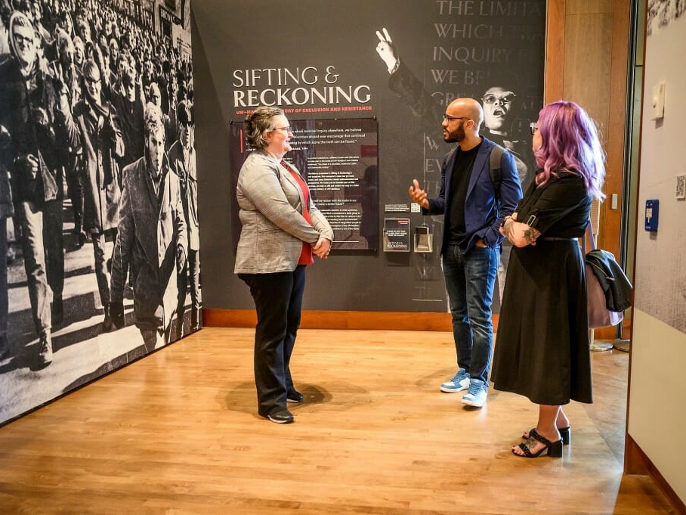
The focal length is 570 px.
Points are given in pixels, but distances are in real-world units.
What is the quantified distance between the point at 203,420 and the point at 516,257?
1893 mm

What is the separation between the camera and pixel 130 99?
4302 mm

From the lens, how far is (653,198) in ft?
7.41

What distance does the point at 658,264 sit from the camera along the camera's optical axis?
2.21m

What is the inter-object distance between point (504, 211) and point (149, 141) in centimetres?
290

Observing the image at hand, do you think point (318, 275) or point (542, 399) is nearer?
point (542, 399)

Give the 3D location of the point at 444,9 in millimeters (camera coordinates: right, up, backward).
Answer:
(889, 2167, -4987)

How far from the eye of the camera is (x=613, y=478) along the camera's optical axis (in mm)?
2424

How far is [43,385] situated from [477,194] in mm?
2788

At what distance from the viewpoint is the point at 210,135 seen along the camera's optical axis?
5429 mm

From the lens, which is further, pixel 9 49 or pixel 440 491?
pixel 9 49

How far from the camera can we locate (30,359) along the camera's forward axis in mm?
3305

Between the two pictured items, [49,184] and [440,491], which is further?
[49,184]

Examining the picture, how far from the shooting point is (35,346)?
3.33m

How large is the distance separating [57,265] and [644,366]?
3.24 m

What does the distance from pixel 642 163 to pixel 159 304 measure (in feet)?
12.2

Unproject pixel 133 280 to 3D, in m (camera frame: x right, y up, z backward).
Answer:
(-1.59, -0.18, -4.34)

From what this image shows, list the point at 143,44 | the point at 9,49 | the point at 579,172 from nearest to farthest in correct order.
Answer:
the point at 579,172 < the point at 9,49 < the point at 143,44

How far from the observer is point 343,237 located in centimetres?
532

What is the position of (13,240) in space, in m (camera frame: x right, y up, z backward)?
(-1.81, 0.09, -3.15)

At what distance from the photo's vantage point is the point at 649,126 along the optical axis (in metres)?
2.31

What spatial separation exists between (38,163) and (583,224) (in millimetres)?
2982

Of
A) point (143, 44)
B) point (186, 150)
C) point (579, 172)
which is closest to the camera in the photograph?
point (579, 172)
